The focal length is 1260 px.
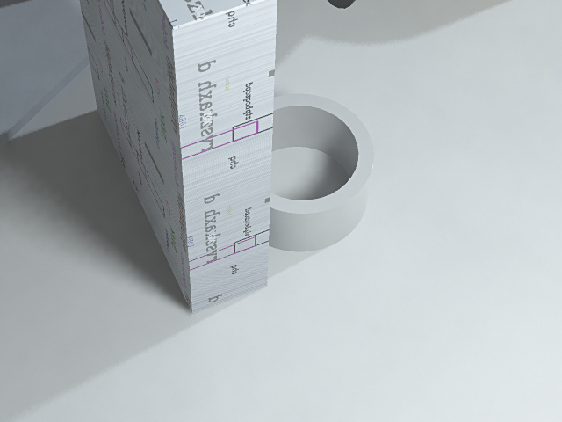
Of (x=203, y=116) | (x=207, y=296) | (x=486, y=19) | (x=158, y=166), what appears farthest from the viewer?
(x=486, y=19)

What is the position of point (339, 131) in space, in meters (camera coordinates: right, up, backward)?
(0.040, 0.054, -0.857)

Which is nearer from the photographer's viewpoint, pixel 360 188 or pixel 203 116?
pixel 203 116

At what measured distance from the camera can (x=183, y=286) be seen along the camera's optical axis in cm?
81.0

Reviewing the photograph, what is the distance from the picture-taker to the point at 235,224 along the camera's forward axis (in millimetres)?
748

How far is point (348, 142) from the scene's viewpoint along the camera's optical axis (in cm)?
85.5

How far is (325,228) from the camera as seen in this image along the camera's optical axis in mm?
825

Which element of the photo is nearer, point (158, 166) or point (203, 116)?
point (203, 116)

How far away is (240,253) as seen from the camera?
2.556 ft

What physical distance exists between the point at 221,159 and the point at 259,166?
0.03 m

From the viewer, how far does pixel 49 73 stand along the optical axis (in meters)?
0.91

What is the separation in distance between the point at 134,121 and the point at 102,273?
11.9 centimetres

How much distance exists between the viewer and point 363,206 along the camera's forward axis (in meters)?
0.85

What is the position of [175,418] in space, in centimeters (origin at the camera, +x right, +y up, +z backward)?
(-6.5, -12.8, -77.9)

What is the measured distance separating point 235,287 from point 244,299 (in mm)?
16

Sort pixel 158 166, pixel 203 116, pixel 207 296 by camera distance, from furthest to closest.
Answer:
pixel 207 296, pixel 158 166, pixel 203 116

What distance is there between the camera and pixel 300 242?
2.738 ft

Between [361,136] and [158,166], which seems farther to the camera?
[361,136]

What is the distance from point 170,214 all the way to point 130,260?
8.9 cm

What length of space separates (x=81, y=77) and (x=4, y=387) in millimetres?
246

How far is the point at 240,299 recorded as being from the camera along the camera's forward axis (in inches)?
32.48

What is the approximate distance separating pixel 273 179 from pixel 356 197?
80 millimetres

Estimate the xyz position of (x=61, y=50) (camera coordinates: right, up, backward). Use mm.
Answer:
(-160, 117, -920)
